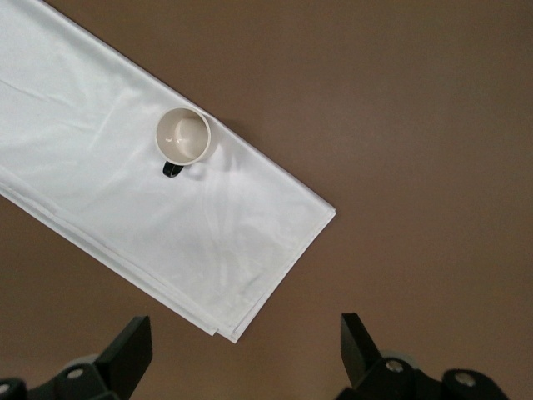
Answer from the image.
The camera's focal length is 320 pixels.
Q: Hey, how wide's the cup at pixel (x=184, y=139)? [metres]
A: The real width of the cup at pixel (x=184, y=139) is roughly 0.098 metres.
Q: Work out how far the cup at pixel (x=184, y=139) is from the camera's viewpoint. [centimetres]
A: The camera sees the cup at pixel (x=184, y=139) at a depth of 60.5 centimetres.
